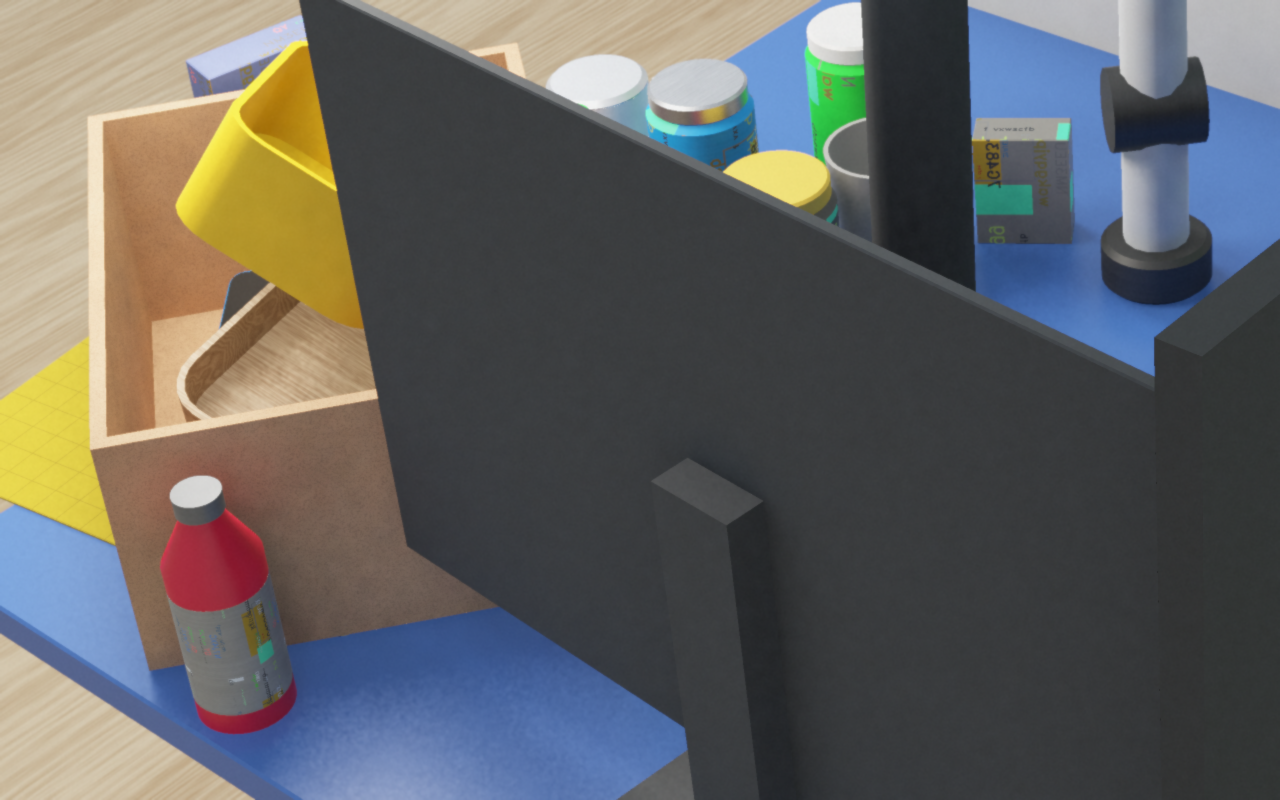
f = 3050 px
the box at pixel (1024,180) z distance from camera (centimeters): 213
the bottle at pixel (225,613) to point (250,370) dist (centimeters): 25
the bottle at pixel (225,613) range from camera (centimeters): 177
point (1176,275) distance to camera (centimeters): 206
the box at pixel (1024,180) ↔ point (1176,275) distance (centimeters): 13
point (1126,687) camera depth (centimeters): 134
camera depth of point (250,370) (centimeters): 197
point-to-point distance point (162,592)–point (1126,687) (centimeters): 71
